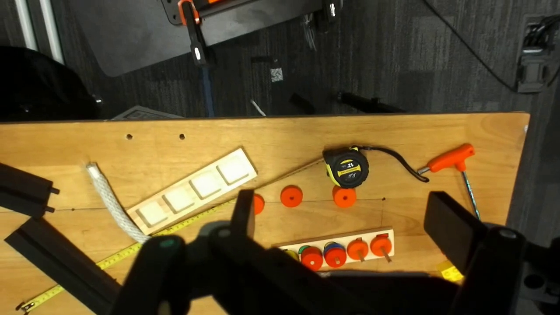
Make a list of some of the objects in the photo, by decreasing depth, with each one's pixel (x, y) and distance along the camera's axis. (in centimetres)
- wooden peg board: [367, 236], 55.4 cm
- orange disc: [379, 243], 55.1 cm
- orange disc: [357, 249], 55.0 cm
- orange disc: [336, 257], 54.4 cm
- orange disc: [311, 257], 54.2 cm
- orange disc: [344, 198], 52.7 cm
- wooden peg board: [172, 204], 52.7 cm
- black plastic rail: [40, 243], 52.5 cm
- orange disc: [291, 196], 52.5 cm
- orange handle hex key: [456, 157], 51.1 cm
- white braided rope: [100, 183], 50.2 cm
- yellow black tape measure: [348, 167], 49.2 cm

